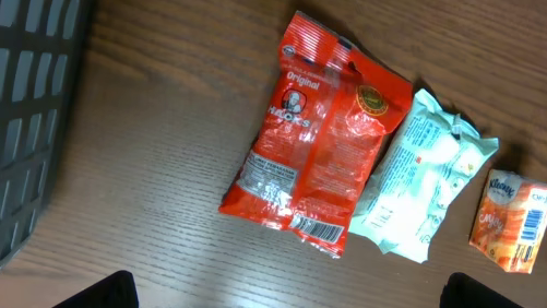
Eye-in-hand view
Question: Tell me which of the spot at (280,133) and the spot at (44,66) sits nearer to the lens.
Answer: Looking at the spot at (280,133) and the spot at (44,66), the camera sits closer to the spot at (44,66).

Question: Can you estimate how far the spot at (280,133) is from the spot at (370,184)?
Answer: The spot at (370,184) and the spot at (280,133) sit about 8.9 cm from each other.

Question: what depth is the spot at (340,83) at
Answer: The spot at (340,83) appears at a camera distance of 26.1 cm.

